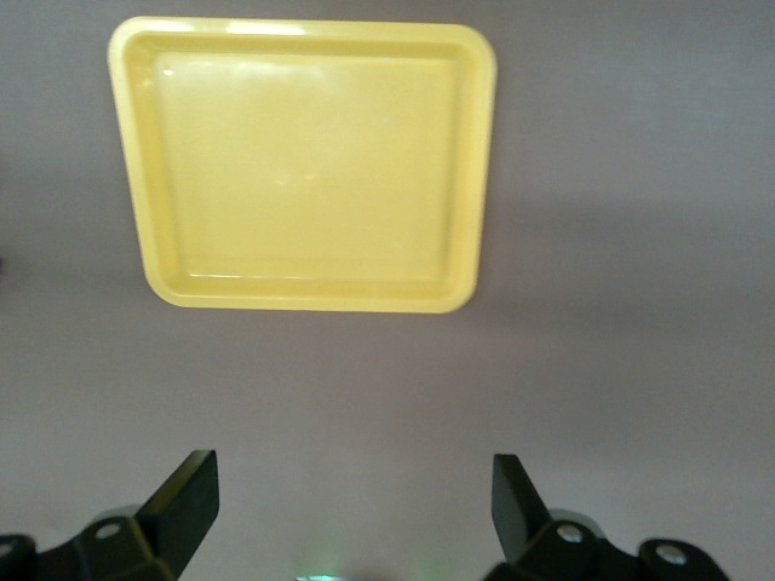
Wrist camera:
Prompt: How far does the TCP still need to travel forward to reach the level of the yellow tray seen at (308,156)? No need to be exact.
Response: 314 mm

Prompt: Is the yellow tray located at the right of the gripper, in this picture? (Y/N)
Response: N

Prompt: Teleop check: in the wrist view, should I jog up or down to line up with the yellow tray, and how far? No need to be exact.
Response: up: 157 mm

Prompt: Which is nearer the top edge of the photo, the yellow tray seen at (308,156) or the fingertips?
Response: the yellow tray seen at (308,156)

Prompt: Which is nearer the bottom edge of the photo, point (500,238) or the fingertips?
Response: the fingertips

